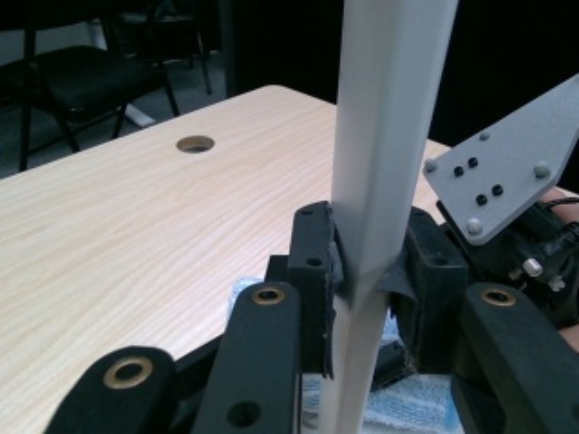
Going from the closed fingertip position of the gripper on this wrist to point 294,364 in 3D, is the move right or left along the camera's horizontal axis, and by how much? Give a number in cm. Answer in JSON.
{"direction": "left", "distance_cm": 1.9}

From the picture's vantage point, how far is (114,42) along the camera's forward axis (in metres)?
2.018

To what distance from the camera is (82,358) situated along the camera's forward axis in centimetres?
29.0

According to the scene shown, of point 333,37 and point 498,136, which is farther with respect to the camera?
point 333,37

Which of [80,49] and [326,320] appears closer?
[326,320]

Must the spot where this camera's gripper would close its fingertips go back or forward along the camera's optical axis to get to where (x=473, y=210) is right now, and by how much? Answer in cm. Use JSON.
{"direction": "forward", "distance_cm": 4.1}

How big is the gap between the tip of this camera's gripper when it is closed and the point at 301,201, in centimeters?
33.2

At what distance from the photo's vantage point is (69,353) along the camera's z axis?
294mm

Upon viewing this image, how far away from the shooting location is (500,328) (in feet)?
0.195

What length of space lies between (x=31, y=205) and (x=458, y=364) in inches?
18.33

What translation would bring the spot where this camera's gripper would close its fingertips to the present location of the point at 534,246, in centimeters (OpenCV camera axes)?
(7.6, 0.4, 3.3)

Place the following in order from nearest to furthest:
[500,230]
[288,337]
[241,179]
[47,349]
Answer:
[288,337]
[500,230]
[47,349]
[241,179]

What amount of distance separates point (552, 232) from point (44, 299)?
358mm

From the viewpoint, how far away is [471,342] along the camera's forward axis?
6.5cm

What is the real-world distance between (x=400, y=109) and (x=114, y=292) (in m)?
0.328

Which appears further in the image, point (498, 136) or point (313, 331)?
point (498, 136)

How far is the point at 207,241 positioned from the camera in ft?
1.276

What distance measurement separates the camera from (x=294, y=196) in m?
0.452

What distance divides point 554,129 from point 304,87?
1407 mm

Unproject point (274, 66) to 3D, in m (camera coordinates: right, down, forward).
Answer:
(-0.056, -0.587, 1.537)

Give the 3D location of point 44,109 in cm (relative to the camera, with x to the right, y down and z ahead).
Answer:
(-68.0, -30.1, 115.6)

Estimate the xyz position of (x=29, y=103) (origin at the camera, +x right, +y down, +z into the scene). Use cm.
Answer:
(-72.1, -31.6, 116.0)

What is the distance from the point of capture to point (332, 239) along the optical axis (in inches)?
3.70

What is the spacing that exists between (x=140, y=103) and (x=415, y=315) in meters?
2.277

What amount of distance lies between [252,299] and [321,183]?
40.7 centimetres

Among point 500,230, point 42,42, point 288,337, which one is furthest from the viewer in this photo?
point 42,42

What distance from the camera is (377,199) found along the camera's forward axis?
0.239 feet
